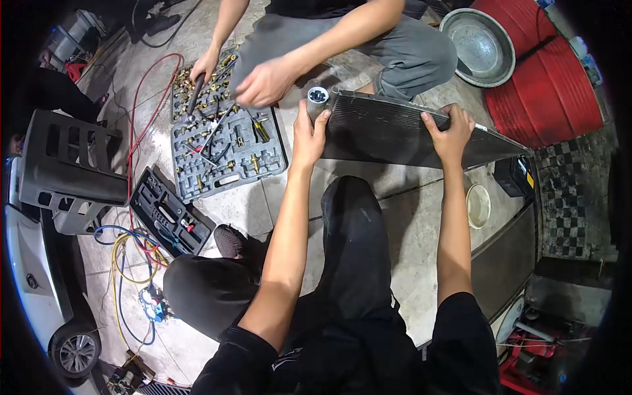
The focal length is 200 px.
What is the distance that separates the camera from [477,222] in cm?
66.8

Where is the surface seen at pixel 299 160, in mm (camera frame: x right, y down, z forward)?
(-32, -74, 381)

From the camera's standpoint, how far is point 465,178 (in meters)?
0.83

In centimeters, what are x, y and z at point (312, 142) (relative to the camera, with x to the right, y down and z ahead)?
(-0.6, -10.5, 36.7)

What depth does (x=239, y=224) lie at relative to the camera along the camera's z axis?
0.71 m

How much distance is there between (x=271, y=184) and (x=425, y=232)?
2.197 feet

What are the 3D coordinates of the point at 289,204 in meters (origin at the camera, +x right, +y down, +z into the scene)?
(-0.048, 0.009, 0.373)

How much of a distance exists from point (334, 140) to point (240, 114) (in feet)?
1.40

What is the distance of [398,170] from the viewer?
78.6 centimetres

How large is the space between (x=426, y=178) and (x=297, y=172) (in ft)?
2.18

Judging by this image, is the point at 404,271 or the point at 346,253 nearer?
the point at 346,253

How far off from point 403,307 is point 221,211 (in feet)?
2.86

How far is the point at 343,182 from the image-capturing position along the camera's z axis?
52.7cm

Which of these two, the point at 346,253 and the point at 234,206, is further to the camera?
the point at 234,206

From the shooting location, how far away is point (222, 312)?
9.96 inches

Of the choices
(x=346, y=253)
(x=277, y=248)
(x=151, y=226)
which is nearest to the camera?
(x=277, y=248)

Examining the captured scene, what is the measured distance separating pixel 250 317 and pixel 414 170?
0.80 m

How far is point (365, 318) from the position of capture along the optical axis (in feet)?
1.24

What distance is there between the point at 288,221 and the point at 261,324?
0.619ft

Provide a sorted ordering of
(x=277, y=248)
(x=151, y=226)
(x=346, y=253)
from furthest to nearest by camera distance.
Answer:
1. (x=151, y=226)
2. (x=346, y=253)
3. (x=277, y=248)

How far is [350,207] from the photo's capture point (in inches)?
19.30

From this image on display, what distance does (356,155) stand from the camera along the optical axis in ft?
2.22

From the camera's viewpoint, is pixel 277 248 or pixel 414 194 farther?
pixel 414 194
